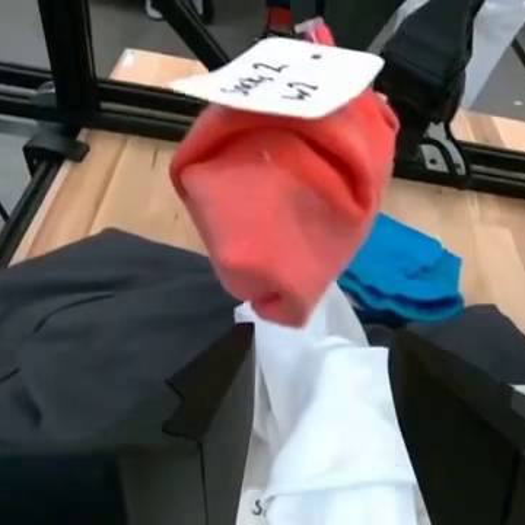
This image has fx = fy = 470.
How far must the arm move sideways so the gripper is aligned with the sock? Give it in inches. Answer in JSON. Count left as positive.
=> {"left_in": 0.4}
Robot, how far forward along the approach axis is the sock from your fingertips? Give it in inches. Answer in JSON.
=> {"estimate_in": 0.4}
